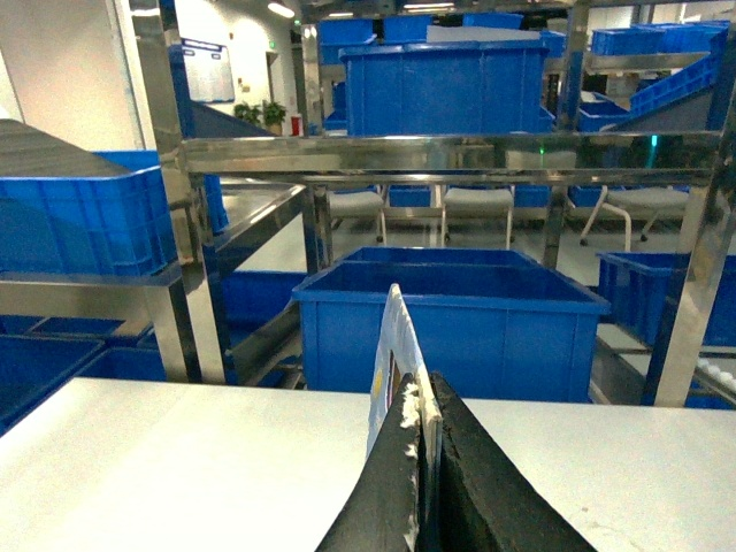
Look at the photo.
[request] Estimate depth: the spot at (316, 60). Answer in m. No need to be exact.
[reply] 1.14 m from the camera.
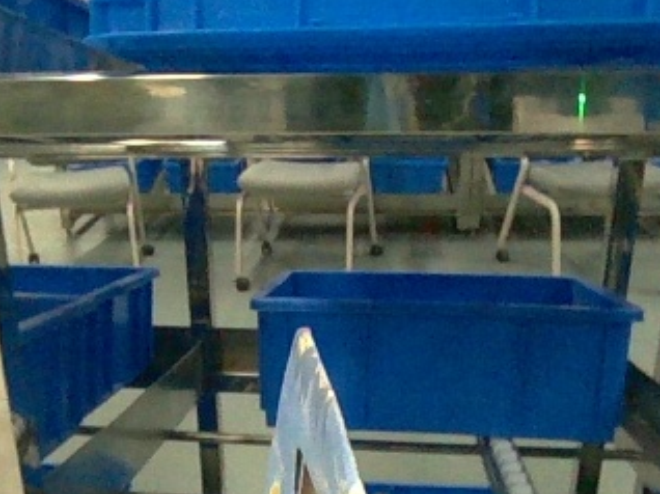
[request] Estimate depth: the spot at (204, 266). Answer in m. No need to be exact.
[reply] 1.33 m from the camera.
